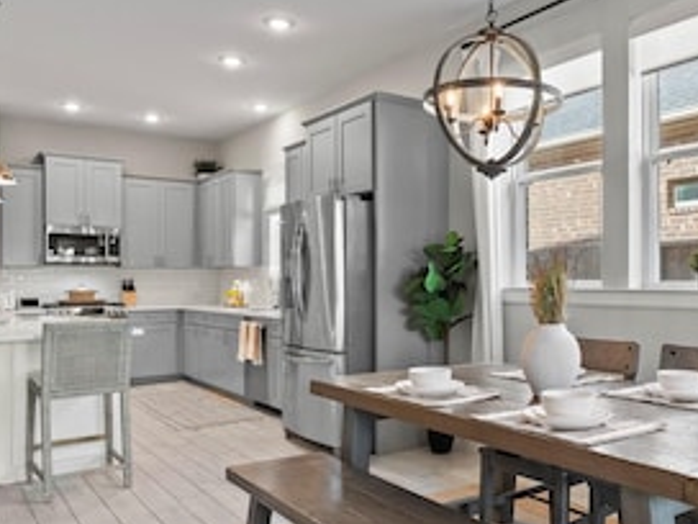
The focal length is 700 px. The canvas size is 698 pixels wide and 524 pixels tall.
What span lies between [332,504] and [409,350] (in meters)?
2.65

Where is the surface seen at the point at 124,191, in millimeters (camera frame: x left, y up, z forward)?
(2327, 747, 8086)

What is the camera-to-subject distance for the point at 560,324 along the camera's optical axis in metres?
2.22

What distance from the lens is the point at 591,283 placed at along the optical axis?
392 cm

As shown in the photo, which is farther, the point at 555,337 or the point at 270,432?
the point at 270,432

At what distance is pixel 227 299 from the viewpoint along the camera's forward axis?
8231mm

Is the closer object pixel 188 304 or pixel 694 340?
pixel 694 340

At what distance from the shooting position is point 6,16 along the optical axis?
16.8 feet

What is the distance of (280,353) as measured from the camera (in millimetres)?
5663

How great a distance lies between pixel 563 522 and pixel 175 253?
21.8 ft

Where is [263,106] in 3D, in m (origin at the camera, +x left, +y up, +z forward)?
(0.78, 1.54, 7.26)

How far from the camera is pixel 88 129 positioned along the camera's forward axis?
27.4ft

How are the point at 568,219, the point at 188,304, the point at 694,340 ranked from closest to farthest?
the point at 694,340, the point at 568,219, the point at 188,304

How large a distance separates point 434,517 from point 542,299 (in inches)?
30.1

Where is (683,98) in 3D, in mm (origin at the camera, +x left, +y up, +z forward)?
(-1771, 857, 3434)

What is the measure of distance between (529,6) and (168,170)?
5599mm

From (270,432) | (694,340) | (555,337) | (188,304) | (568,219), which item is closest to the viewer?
(555,337)

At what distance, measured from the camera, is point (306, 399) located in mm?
4960

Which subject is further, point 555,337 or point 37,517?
point 37,517

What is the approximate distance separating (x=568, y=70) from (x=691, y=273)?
1.54 metres

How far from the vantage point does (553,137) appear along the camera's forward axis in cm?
428

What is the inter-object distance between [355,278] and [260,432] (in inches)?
58.6

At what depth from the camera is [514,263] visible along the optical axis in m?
4.47
